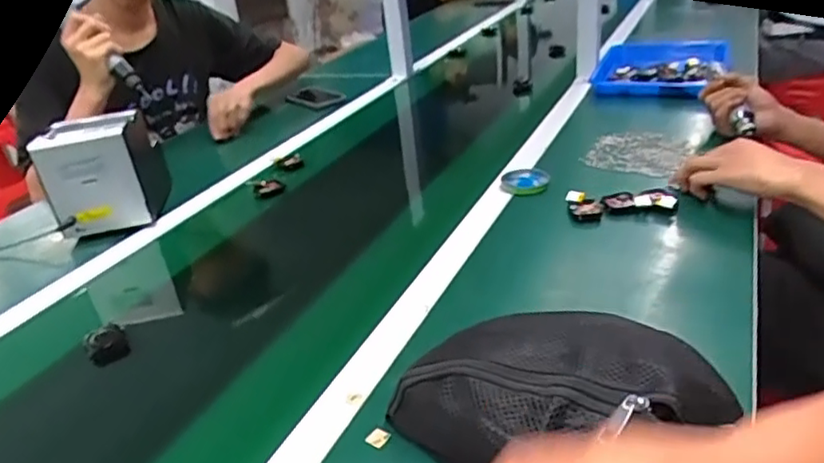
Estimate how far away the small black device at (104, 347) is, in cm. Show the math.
Endpoints: (86, 353), (126, 335)
Real size ≈ 4.7 cm
Size in the image = sqrt((126 - 86)^2 + (353 - 335)^2) = 44 px
Focal length ≈ 630 px
Distance from the camera = focal length * real size / size in the image = 630 * 4.7 / 44 = 67.3 cm
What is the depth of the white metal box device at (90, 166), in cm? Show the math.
Endpoints: (40, 182), (165, 159)
Real size ≈ 19.0 cm
Size in the image = sqrt((165 - 40)^2 + (182 - 159)^2) = 127 px
Distance from the camera = focal length * real size / size in the image = 630 * 19.0 / 127 = 94.3 cm
